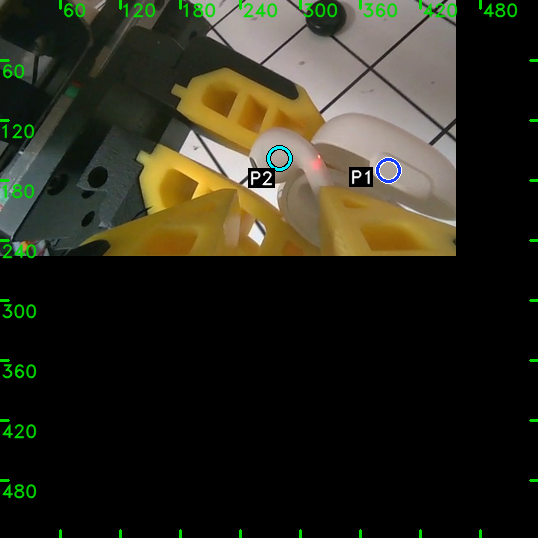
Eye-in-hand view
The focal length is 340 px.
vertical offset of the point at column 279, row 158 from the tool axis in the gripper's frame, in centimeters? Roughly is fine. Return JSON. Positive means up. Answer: {"up_cm": 1}
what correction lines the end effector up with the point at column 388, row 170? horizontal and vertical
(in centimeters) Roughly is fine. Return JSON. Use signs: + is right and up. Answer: {"right_cm": 3, "up_cm": 1}
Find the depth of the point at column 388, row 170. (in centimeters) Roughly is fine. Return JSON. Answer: {"result_cm": 9}
